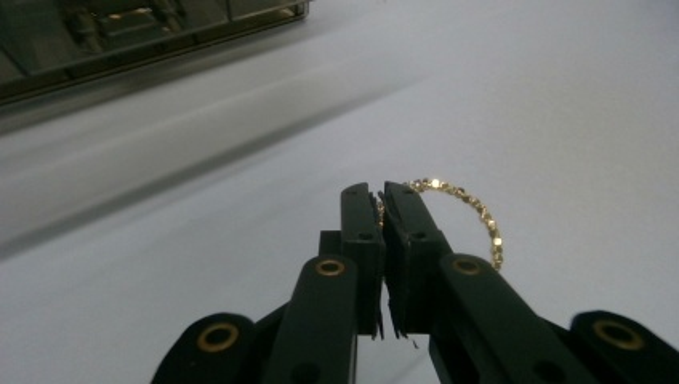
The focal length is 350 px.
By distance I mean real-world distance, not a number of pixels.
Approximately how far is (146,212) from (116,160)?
36mm

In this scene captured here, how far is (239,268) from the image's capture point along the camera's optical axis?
16.1 cm

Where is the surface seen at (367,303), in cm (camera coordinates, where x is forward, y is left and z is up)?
(7.9, -0.6, -2.5)

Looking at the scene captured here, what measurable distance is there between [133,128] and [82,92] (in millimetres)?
41

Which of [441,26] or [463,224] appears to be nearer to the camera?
[463,224]

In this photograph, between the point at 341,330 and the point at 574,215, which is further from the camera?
the point at 574,215

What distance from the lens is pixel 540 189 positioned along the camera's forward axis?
20.4cm

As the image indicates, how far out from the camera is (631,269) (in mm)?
185

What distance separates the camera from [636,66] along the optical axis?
27.5cm

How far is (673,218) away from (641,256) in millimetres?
41

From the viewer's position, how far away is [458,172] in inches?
7.98

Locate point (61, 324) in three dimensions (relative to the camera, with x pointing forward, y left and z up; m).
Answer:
(0.141, 0.114, -0.054)

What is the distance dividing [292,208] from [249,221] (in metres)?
0.022

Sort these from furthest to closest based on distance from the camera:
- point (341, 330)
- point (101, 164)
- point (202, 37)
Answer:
point (202, 37) → point (101, 164) → point (341, 330)

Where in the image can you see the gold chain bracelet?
[471,215]

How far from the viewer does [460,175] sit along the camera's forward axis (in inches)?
7.96

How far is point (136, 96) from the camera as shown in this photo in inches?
7.89

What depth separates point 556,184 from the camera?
0.207 metres
